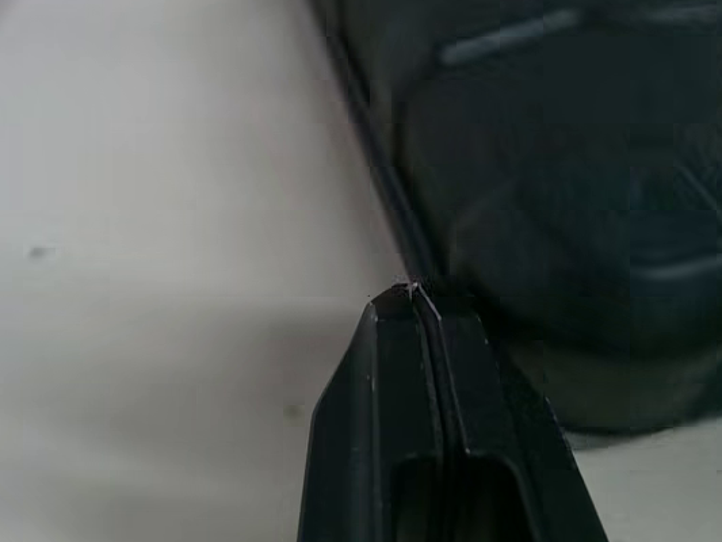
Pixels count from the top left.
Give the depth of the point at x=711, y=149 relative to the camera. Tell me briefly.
I'd say 7.8 cm.
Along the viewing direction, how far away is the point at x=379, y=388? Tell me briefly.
The camera is 6.5 cm from the point at x=379, y=388.
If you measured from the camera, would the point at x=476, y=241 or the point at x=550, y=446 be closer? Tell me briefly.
The point at x=550, y=446 is the nearer one.
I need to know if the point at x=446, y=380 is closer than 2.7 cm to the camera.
no
